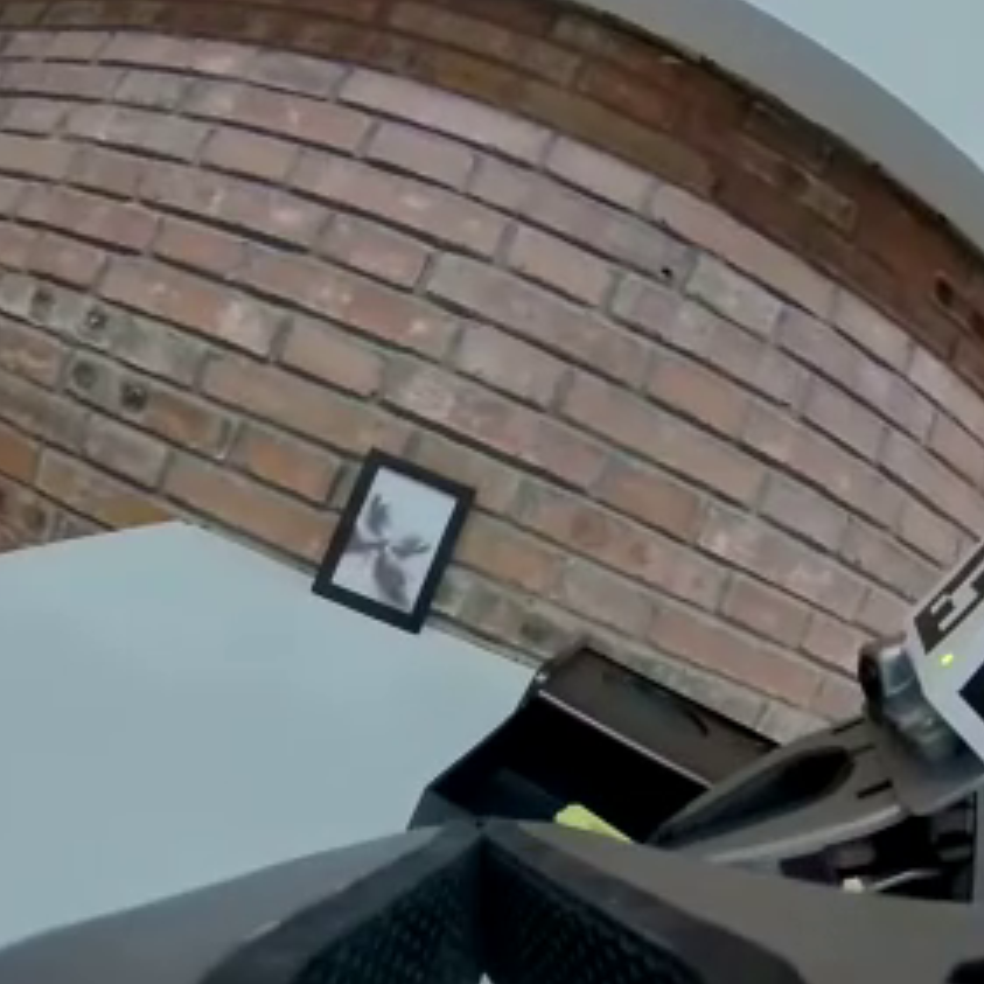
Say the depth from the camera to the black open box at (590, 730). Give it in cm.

26.7 cm

